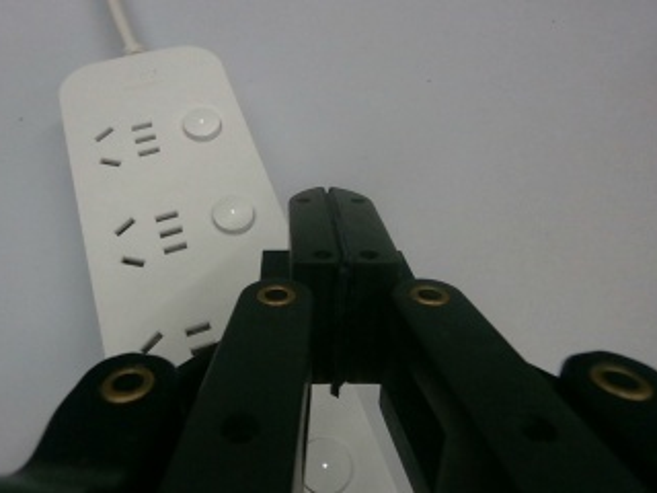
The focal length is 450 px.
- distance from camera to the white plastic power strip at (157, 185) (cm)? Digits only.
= 15.5
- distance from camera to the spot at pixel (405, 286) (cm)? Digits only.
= 8.2
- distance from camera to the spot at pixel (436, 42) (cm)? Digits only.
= 26.2
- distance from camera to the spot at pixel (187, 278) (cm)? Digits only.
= 14.1
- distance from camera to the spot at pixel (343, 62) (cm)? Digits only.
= 24.6
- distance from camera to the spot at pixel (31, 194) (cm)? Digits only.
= 18.2
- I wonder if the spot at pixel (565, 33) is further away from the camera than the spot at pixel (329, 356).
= yes
